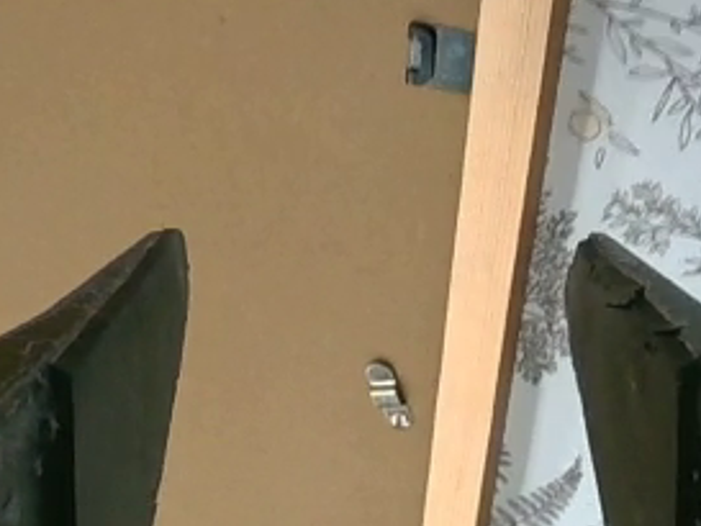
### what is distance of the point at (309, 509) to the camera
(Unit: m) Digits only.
0.323

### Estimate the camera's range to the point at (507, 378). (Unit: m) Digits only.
0.261

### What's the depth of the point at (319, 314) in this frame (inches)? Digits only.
11.2

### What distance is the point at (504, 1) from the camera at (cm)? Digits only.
19.9

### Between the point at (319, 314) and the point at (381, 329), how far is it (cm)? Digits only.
1.9

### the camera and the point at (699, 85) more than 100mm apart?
yes

